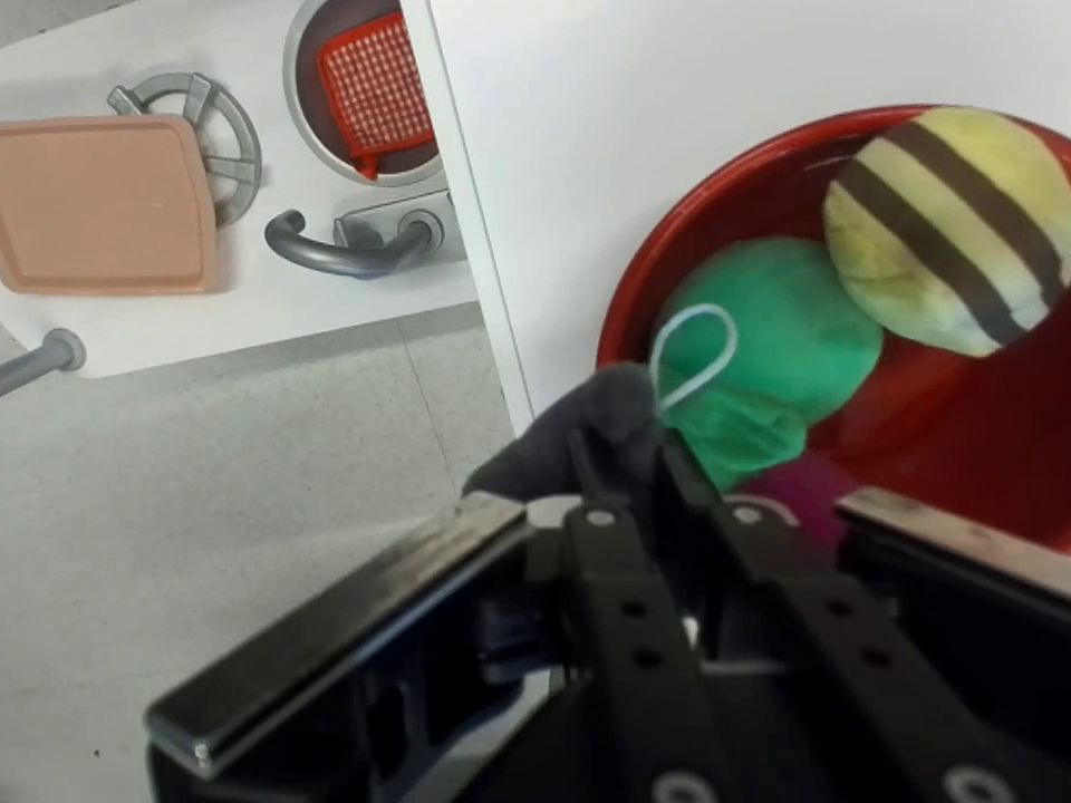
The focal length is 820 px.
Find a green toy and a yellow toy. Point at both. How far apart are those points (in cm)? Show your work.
Green toy: at (791, 323), depth ≈ 23.0 cm
Yellow toy: at (954, 229), depth ≈ 17.9 cm
Gap across the image ≈ 2.3 cm
Depth gap = 23.0 - 17.9 = 5.1 cm
Distance = √(gap across the image² + depth gap²) = √(2.3² + 5.1²) = 5.6 cm
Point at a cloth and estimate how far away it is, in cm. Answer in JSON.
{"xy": [378, 89], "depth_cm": 68.3}
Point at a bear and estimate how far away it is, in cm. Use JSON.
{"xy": [551, 442], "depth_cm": 16.6}
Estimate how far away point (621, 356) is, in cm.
25.0
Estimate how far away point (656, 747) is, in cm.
7.4
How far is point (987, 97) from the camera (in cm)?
24.8
